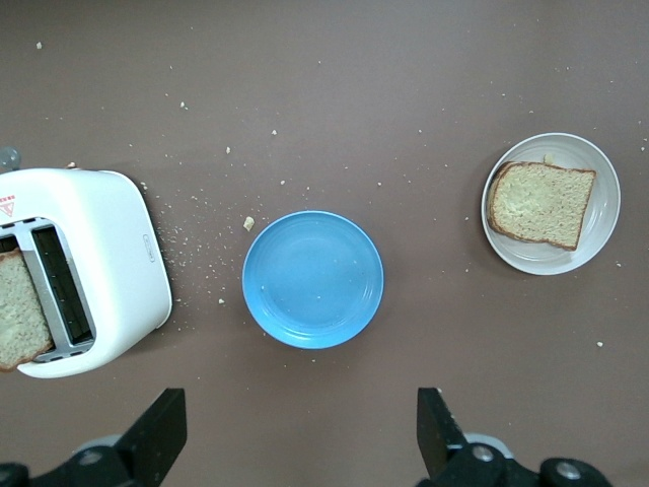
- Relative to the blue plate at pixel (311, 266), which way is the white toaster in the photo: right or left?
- Left
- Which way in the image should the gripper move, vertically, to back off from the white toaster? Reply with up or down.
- Down
